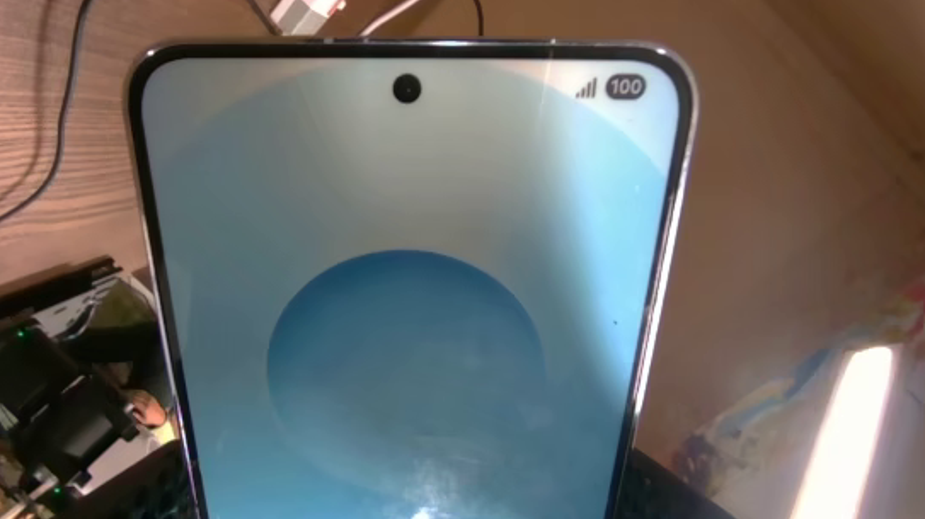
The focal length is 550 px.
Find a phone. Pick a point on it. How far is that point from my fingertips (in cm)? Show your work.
Where the fingertips would meet: at (400, 470), depth ~ 9.5 cm
Phone: at (411, 194), depth ~ 7.5 cm
Ahead = object depth - fingertip depth = 7.5 - 9.5 = -2.0 cm
Right of the fingertips ~ 0.2 cm
Down from the fingertips ~ -4.5 cm
Total distance = sqrt(ahead**2 + right**2 + down**2) = sqrt((-2.0)**2 + 0.2**2 + (-4.5)**2) = 4.9 cm
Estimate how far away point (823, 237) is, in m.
0.804
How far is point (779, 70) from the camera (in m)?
0.751
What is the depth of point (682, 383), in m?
0.918
